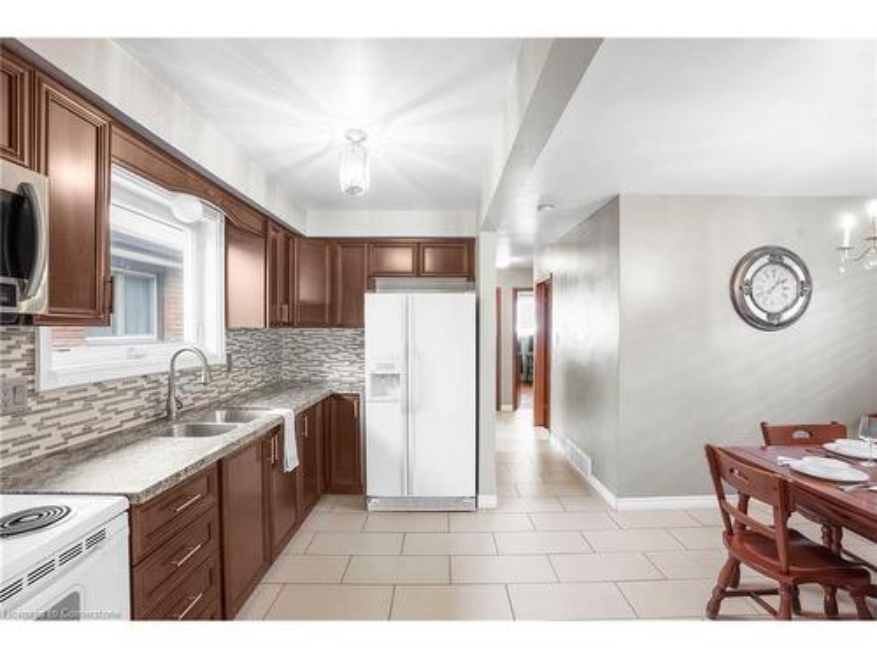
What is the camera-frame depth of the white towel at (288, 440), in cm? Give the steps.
Edges: (282, 407), (294, 469)
Physical size parallel to the image plane ~ 37.8 cm
Size in the image = sqrt((294 - 282)**2 + (469 - 407)**2) = 63 px
Focal length ~ 460 px
Depth = focal length * physical size / size in the image = 460 * 37.8 / 63 = 276.0 cm
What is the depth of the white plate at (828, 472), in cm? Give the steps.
Edges: (788, 463), (869, 476)
Physical size parallel to the image plane ~ 35.4 cm
Size in the image = sqrt((869 - 788)**2 + (476 - 463)**2) = 82 px
Depth = focal length * physical size / size in the image = 460 * 35.4 / 82 = 198.6 cm
